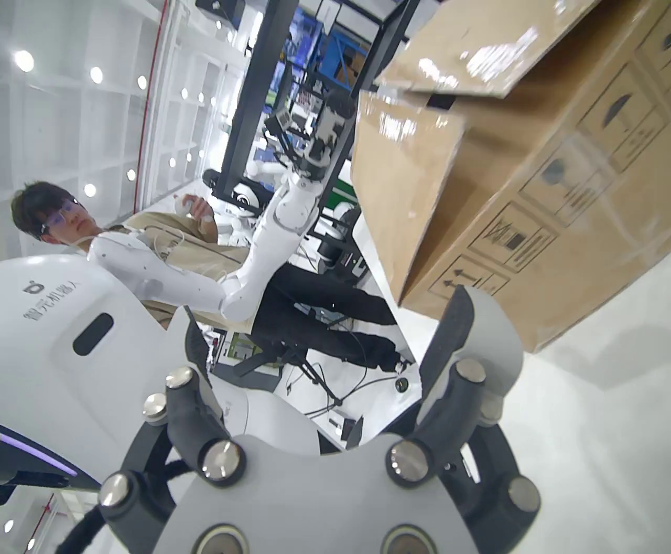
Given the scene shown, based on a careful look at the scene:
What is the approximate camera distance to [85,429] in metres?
0.267

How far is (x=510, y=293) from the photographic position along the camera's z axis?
0.175 m

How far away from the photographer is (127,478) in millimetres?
61

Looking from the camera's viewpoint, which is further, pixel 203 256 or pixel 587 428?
pixel 203 256

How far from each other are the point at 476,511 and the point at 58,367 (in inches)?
15.25

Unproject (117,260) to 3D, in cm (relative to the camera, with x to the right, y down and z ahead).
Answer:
(-40.4, -3.8, 47.8)

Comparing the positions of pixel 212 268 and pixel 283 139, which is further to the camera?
pixel 212 268

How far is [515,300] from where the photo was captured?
17.9 centimetres

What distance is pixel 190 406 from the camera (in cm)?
7.1

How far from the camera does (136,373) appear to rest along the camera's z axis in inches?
13.09

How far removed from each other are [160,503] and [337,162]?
878mm

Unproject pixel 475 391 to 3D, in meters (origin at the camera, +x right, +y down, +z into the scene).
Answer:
(0.041, 0.031, 0.068)

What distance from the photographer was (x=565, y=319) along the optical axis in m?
0.194

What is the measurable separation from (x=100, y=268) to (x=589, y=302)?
1.924 ft

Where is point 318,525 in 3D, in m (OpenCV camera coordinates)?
(-0.001, 0.046, 0.047)

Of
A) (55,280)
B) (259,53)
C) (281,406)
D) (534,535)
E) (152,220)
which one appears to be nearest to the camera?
(534,535)

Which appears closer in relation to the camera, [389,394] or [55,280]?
[55,280]

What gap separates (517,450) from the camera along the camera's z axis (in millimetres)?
206

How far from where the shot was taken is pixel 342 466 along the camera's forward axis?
0.179 ft

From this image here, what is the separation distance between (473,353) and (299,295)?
39.11 inches

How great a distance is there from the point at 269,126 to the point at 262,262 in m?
0.302

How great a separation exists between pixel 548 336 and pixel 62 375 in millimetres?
484

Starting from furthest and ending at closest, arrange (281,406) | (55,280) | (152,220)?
1. (152,220)
2. (281,406)
3. (55,280)
